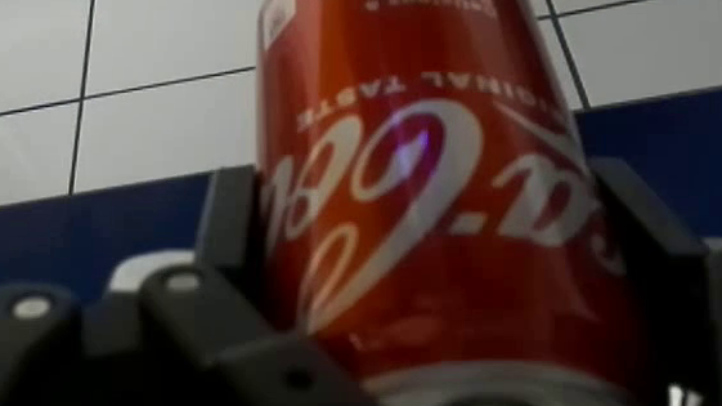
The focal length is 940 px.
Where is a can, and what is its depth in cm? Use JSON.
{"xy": [444, 267], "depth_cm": 12.4}
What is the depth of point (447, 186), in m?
0.132
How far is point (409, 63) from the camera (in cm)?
15.0
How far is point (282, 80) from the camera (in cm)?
16.5
